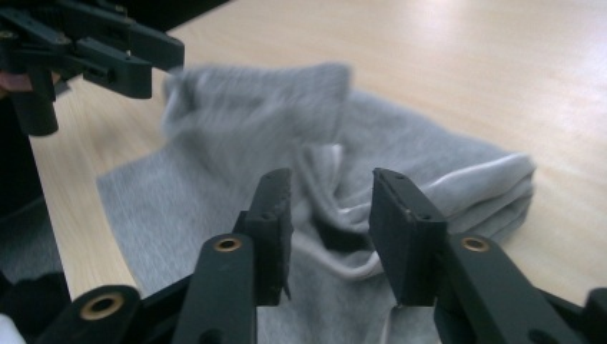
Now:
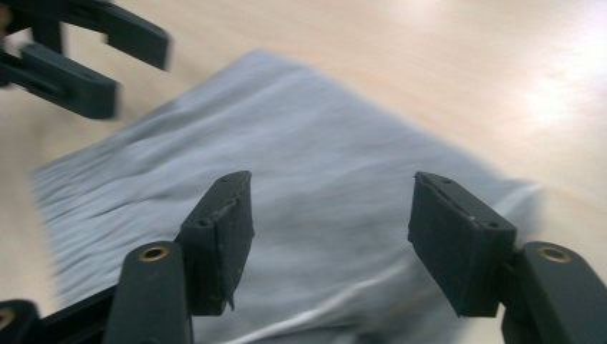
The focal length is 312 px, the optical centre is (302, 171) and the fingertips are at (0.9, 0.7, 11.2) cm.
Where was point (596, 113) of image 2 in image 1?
[591, 103]
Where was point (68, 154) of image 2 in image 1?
[126, 162]
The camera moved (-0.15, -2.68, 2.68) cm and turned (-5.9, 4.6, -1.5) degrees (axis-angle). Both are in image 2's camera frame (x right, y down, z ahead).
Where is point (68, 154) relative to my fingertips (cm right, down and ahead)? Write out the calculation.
Match in image 1: (126, 162)
Lens distortion: small
Without the rotation = (126, 162) rotated by (5.9, -4.6, 1.5) degrees = (90, 123)
Shift in y = 123 - 154 = -31 px
Pixels from centre = 123 - 171 = -48 px
Depth = (focal length * move down - pixels from centre * move ahead) / shift = (312 * (-2.68) - (-48) * 2.68) / (-31) = (-836.16 - (-128.64)) / (-31) = -707.52 / (-31) = 22.8 cm
Right of the camera ≈ -17.3 cm
Down from the camera ≈ -1.3 cm
Offset = (right, down, depth) - fingertips = (-17.3, -1.3, 22.8) - (0.9, 0.7, 11.2) = (-18.2, -2.0, 11.6) cm
Between the fingers? no
